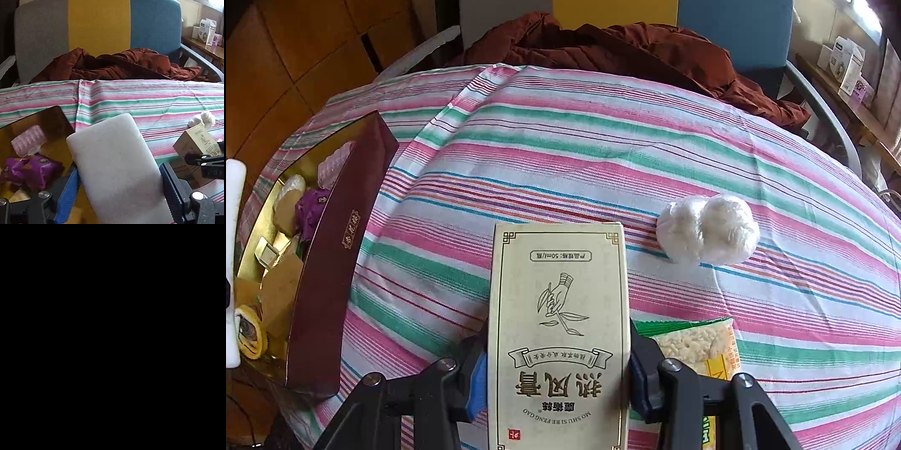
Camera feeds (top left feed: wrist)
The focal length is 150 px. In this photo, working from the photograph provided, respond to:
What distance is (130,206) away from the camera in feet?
0.301

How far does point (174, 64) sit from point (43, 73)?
61.8 cm

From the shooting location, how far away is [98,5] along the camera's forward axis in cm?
77.9

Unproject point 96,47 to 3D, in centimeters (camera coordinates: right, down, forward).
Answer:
(-10.0, -40.1, 90.0)

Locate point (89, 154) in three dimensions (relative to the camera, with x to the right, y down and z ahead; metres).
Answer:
(-0.017, 0.030, 0.108)

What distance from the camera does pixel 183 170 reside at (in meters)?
0.242

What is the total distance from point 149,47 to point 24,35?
823 millimetres

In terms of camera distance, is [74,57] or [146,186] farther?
[74,57]

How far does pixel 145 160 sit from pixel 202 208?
0.055 m

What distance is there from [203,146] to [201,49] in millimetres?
1068

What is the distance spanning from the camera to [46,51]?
0.863 m

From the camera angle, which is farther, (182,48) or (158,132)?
(182,48)

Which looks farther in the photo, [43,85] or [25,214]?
[43,85]

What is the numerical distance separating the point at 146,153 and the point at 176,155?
0.646 ft

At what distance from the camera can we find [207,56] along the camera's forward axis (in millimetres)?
920

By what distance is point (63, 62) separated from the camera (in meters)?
0.560

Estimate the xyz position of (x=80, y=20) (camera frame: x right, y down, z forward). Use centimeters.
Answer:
(-19.5, -56.2, 80.4)

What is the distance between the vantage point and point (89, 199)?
9.6 centimetres

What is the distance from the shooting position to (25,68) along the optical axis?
89.2cm

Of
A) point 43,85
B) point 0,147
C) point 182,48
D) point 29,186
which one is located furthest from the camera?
point 182,48

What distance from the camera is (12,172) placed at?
0.198m

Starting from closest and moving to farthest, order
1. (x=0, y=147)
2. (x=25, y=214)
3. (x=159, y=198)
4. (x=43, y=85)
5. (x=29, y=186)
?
(x=25, y=214), (x=159, y=198), (x=29, y=186), (x=0, y=147), (x=43, y=85)

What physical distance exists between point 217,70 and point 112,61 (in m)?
0.594
